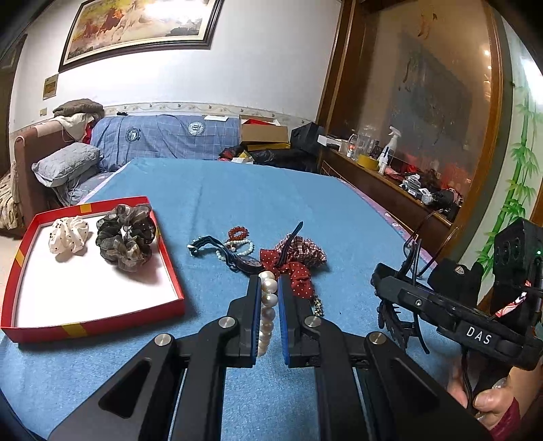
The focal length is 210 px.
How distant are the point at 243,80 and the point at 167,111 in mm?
758

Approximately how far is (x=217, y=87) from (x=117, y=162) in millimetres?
1107

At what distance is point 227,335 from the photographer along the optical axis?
2.78 inches

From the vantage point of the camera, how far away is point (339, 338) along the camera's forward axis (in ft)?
0.221

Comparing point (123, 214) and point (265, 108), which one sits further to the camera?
point (265, 108)

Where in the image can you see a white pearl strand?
(268, 309)

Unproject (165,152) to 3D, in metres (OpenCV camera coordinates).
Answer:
(-0.845, -0.602, 1.460)

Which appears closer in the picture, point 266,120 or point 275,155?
point 275,155

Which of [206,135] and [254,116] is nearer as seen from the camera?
[206,135]

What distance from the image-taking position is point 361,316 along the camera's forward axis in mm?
256

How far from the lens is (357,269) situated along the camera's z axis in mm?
351

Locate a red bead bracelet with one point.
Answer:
[238, 233]

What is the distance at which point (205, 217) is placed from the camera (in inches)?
15.66

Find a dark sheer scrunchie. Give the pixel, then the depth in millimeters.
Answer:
(127, 239), 231 millimeters

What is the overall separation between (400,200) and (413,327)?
717mm

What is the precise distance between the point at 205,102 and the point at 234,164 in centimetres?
134.7

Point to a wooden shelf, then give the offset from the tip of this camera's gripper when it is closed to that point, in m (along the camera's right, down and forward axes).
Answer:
(390, 183), offset (0.504, -0.213, 0.617)

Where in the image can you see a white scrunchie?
[68, 234]

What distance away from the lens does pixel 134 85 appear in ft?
4.367

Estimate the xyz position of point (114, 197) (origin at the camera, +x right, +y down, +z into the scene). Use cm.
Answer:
(-35.5, -6.6, 37.9)

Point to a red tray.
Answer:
[170, 271]

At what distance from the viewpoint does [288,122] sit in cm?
183.6

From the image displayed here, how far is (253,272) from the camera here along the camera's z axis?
0.924ft
